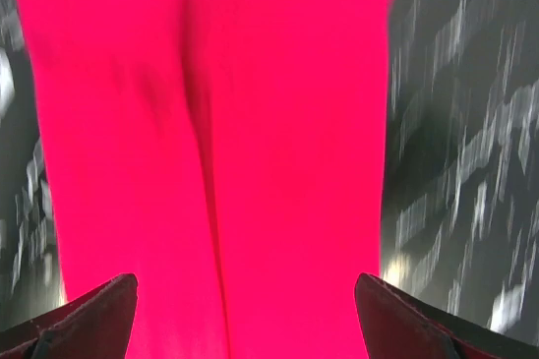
Q1. Moving forward 3.8 inches along where it's aimed, does the hand stay short of the red cloth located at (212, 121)? (yes/no)
A1. yes

Q2. gripper has to go right for the red cloth? (yes/no)
A2. no

